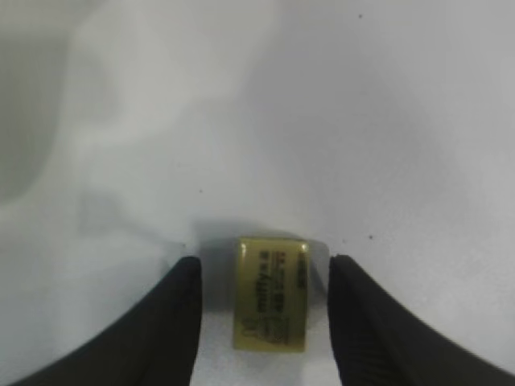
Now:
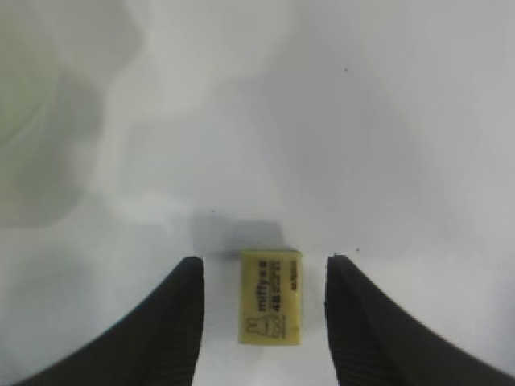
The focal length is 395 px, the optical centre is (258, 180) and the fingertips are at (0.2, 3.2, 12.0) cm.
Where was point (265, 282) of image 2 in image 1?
[267, 278]
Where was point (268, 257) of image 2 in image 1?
[270, 247]
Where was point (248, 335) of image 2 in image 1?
[245, 340]
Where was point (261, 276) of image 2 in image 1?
[262, 269]
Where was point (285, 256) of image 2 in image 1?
[291, 246]
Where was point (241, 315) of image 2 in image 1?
[237, 316]
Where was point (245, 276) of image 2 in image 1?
[242, 269]
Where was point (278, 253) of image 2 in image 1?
[283, 243]
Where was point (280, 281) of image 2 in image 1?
[284, 277]
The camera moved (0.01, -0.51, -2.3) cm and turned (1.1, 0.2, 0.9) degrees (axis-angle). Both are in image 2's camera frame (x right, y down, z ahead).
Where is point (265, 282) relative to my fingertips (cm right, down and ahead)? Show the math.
In image 1: (267, 278)
Lens distortion: small
Corrected for the turn = (267, 278) rotated by (-1.1, -0.2, -0.9) degrees = (267, 286)
Parallax in y = 286 - 282 = 4 px, too small to triangulate
Depth ~ 13.8 cm
Right of the camera = (x - centre x) * depth / focal length = (265 - 258) * 13.8 / 395 = 0.2 cm
Down from the camera = (y - centre y) * depth / focal length = (282 - 180) * 13.8 / 395 = 3.6 cm
Offset = (right, down, depth) - fingertips = (0.2, 3.6, 13.8) - (0.2, 3.2, 12.0) = (0.0, 0.4, 1.8) cm
Would closing now pinch that exact spot? maybe
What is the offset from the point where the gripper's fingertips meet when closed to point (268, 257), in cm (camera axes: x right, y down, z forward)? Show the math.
In image 1: (270, 247)
Lens distortion: small
Corrected for the turn = (270, 247) rotated by (-1.1, -0.2, -0.9) degrees = (270, 255)
Parallax in x = 270 - 268 = 2 px, too small to triangulate
Depth ~ 13.8 cm
Right of the camera = (x - centre x) * depth / focal length = (268 - 258) * 13.8 / 395 = 0.3 cm
Down from the camera = (y - centre y) * depth / focal length = (257 - 180) * 13.8 / 395 = 2.7 cm
Offset = (right, down, depth) - fingertips = (0.3, 2.7, 13.8) - (0.2, 3.2, 12.0) = (0.1, -0.5, 1.8) cm
Would closing now pinch that exact spot? no
